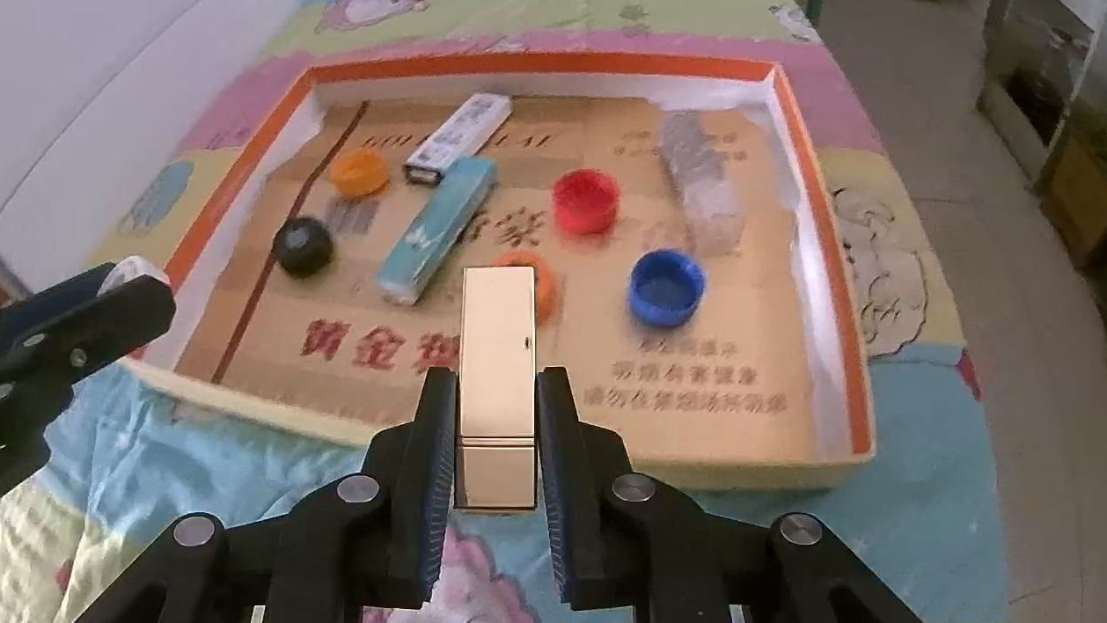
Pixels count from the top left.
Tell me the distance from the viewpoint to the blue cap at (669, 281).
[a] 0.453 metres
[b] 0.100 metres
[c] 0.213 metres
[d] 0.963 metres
c
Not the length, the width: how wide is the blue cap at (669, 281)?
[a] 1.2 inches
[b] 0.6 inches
a
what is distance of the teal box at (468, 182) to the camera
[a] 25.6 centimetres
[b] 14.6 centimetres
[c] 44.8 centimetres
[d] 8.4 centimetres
a
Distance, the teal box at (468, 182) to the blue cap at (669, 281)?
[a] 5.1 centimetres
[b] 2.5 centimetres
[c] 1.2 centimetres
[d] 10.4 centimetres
d
